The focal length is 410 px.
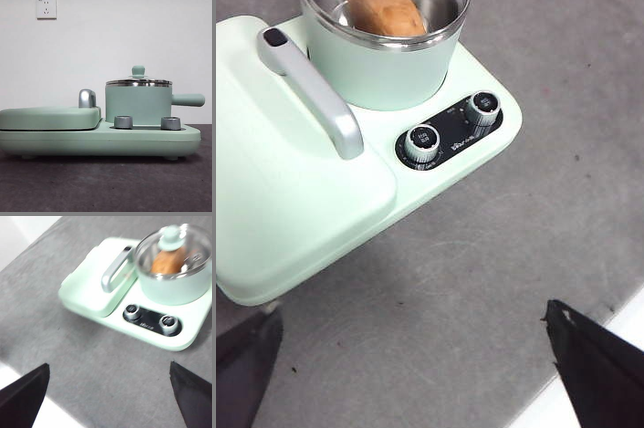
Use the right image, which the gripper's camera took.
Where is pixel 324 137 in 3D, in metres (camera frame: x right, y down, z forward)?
(-0.093, -0.067, 0.363)

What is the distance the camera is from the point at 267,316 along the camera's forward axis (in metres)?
0.111

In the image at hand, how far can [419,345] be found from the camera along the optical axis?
1.264ft

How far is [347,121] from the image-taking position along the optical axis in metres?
0.331

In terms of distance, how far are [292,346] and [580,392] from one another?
1.039ft

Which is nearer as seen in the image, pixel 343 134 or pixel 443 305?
pixel 343 134

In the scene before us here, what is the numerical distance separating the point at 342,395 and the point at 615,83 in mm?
527

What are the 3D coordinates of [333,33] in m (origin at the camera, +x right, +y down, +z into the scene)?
(-0.083, -0.155, 0.354)

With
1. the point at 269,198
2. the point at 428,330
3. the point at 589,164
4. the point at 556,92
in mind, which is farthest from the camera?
the point at 556,92

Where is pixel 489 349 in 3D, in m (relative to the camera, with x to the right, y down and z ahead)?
(0.056, 0.128, 0.396)

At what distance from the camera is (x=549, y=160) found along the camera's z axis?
0.509 meters

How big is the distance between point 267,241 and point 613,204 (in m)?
0.387

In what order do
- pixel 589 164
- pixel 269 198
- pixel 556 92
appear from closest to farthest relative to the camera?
pixel 269 198
pixel 589 164
pixel 556 92

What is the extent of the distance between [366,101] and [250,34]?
0.127 meters

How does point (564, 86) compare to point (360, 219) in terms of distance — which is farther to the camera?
point (564, 86)

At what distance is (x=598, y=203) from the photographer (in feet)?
1.619

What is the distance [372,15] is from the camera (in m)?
0.379

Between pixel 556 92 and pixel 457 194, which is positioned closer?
pixel 457 194

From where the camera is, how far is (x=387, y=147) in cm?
40.7

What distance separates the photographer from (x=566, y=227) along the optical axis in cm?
47.1

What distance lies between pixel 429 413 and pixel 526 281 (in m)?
0.161

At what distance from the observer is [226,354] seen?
0.297 ft

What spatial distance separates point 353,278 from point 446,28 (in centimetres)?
24.5
